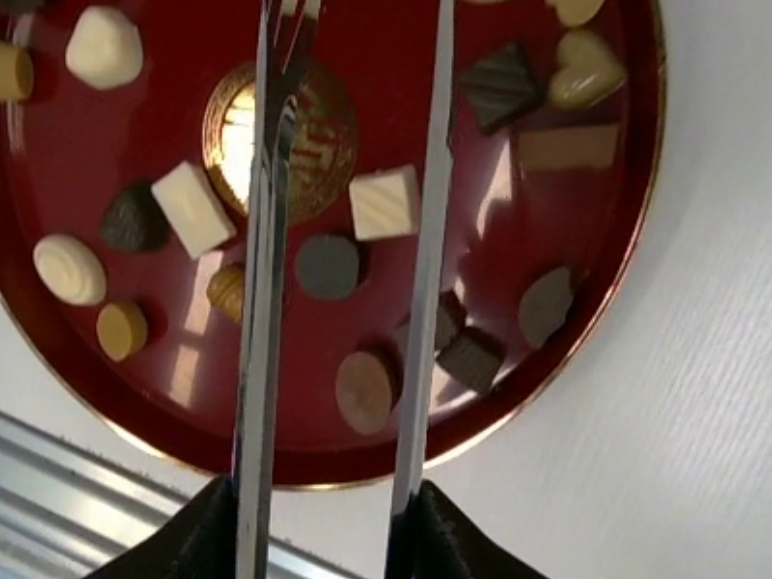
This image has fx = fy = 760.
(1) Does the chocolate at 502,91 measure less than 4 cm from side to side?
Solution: yes
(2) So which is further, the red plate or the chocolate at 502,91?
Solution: the red plate
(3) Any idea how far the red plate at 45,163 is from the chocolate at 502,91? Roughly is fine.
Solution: around 21 cm
